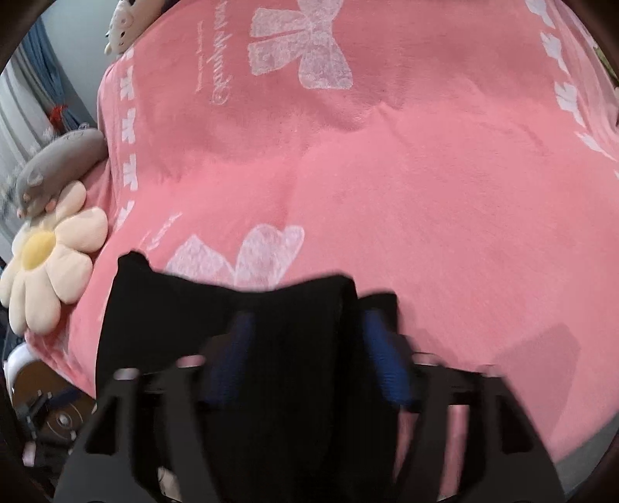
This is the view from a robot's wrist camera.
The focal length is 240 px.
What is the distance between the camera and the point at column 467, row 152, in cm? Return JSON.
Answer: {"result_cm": 22.2}
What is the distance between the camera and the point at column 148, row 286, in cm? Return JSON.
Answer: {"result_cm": 20.9}
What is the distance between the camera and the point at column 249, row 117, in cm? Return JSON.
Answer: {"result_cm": 42.9}
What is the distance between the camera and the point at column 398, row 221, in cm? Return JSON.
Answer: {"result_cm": 21.0}
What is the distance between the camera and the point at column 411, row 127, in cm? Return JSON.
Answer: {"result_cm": 29.8}
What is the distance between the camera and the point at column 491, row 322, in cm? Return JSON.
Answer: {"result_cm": 12.3}
